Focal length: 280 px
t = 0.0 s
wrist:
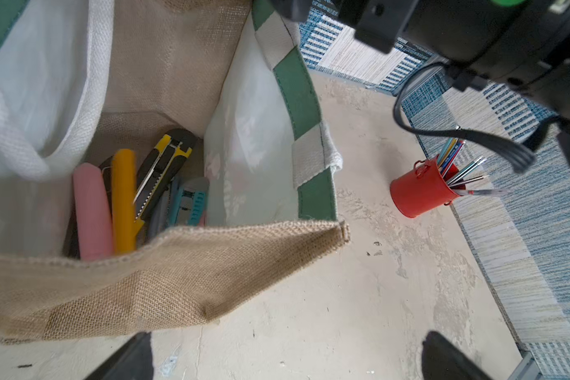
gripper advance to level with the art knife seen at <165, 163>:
0.253 m
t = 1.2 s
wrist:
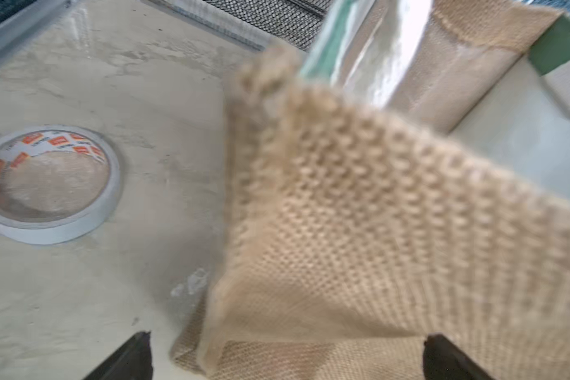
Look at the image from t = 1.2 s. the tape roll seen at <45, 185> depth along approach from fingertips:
0.141 m
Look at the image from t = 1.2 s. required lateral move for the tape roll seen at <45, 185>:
left
